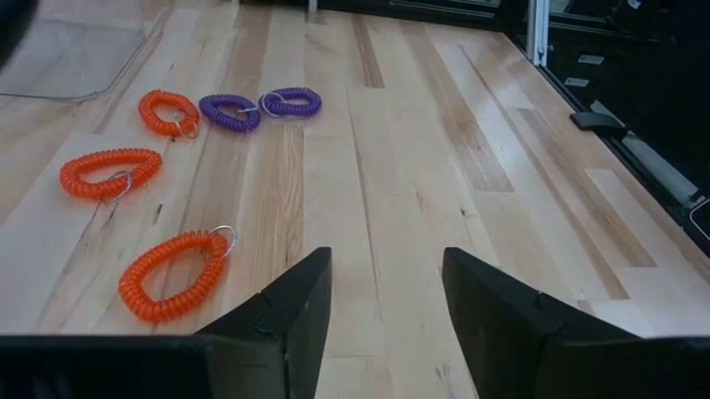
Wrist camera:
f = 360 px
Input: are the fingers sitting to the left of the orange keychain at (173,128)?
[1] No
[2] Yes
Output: [1]
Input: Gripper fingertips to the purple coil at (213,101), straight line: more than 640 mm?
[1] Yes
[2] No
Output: [2]
